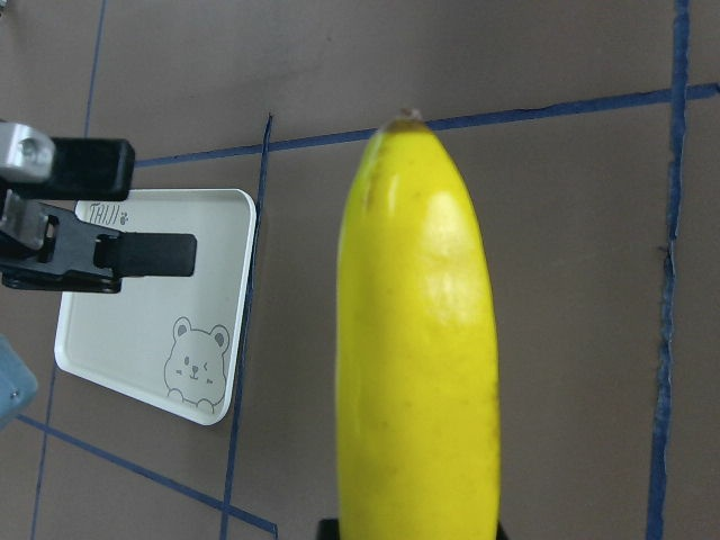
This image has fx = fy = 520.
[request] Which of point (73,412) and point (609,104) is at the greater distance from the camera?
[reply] point (73,412)
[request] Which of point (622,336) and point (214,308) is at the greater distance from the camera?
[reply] point (214,308)
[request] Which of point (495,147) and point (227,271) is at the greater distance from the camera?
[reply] point (227,271)
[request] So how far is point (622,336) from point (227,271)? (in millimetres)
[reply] 411
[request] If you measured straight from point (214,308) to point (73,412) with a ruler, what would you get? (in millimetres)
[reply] 327
